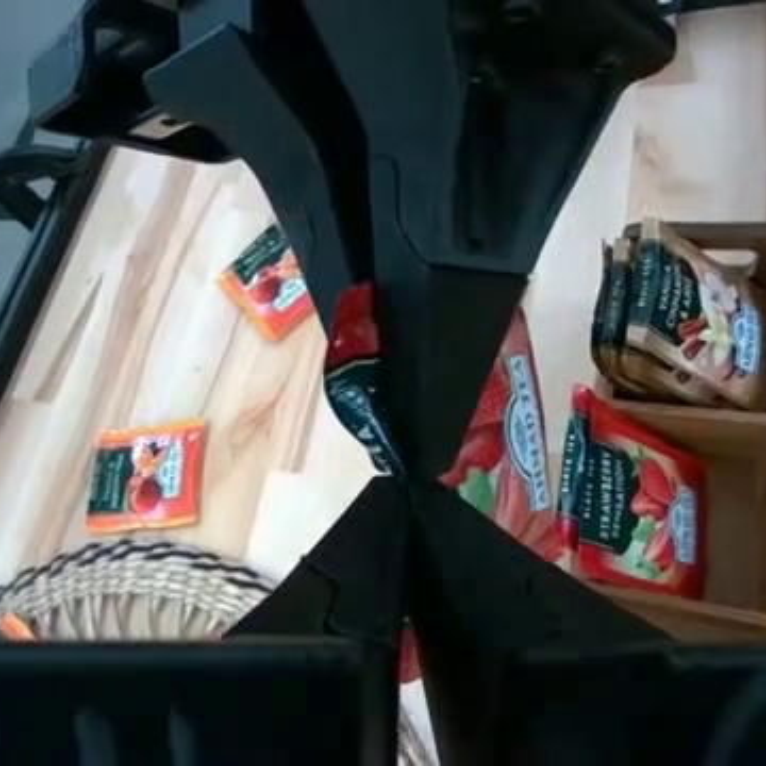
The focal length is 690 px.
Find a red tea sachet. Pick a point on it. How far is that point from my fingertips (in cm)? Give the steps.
Where the fingertips would meet: at (408, 510), depth ≈ 11.0 cm
Red tea sachet: at (150, 458), depth ≈ 41.7 cm
Ahead = object depth - fingertip depth = 41.7 - 11.0 = 30.7 cm
Right of the fingertips ≈ -12.8 cm
Down from the fingertips ≈ 2.3 cm
Straight-line distance = √(ahead² + right² + down²) = √(30.7² + (-12.8)² + 2.3²) = 33.3 cm
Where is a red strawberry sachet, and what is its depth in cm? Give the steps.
Location: (630, 498)
Opposite edges: (627, 586), (643, 428)
Size in the image = √((643 - 627)² + (586 - 428)²) = 159 px
Real size ≈ 6.5 cm
Depth = focal length · real size / size in the image = 690 · 6.5 / 159 = 28.2 cm
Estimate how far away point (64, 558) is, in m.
0.41
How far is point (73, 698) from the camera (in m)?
0.04
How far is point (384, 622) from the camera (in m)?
0.06
